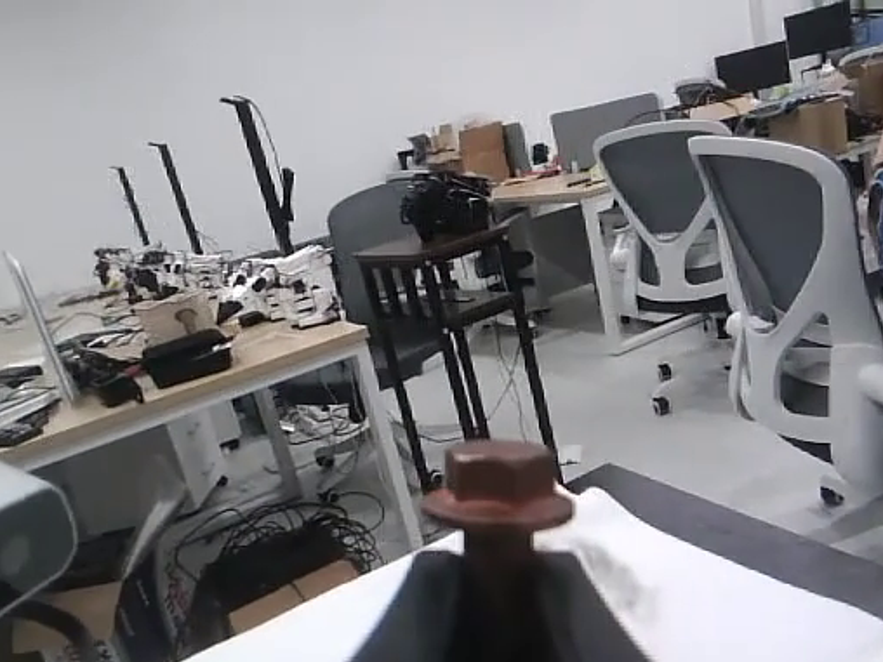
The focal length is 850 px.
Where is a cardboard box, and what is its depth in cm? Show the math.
Position in the image: (816, 125)
Edges: (771, 134), (845, 125)
Size in the image = √((845 - 771)² + (134 - 125)²) = 75 px
Real size ≈ 27.8 cm
Distance from the camera = focal length · real size / size in the image = 850 · 27.8 / 75 = 315.1 cm
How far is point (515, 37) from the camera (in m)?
5.417
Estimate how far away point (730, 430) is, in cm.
279.7
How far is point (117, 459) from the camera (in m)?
2.404
